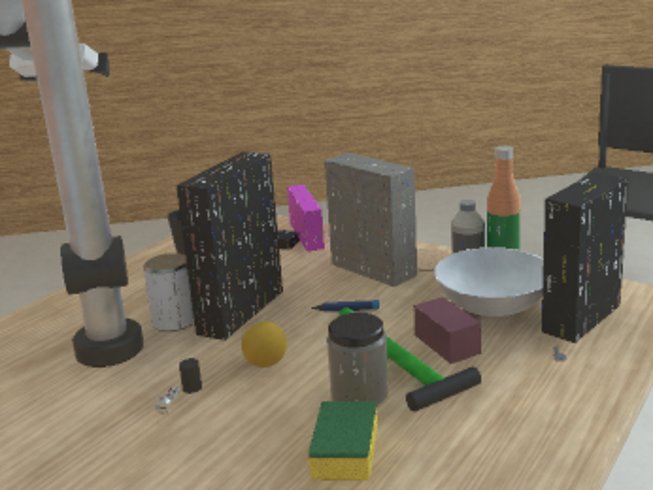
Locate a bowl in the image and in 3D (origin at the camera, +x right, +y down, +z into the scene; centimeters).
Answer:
(491, 279), at (29.0, 6.2, 142.8)

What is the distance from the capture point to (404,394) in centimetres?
114.8

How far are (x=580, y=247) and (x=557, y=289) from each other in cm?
8.2

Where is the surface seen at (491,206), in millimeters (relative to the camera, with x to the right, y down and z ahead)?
(293, -68, 1440)

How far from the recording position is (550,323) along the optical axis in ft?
4.118

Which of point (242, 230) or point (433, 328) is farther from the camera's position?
point (242, 230)

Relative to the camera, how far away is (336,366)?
3.620 ft

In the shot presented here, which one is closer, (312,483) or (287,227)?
(312,483)

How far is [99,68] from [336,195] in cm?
46.2

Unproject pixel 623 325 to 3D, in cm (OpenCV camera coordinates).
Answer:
(47.1, 12.9, 127.4)

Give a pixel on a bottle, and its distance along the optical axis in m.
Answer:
(504, 204), 1.424 m

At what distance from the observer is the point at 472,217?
4.812ft

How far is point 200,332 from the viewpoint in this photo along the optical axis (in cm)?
134.7

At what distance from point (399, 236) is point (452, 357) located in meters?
0.296

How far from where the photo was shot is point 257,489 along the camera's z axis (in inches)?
39.18

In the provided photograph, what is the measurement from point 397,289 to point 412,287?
2.7 cm

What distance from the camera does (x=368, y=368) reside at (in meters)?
1.094

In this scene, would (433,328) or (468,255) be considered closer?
(433,328)

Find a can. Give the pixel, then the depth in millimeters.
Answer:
(168,293), 1342 millimeters

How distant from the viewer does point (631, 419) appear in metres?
1.063
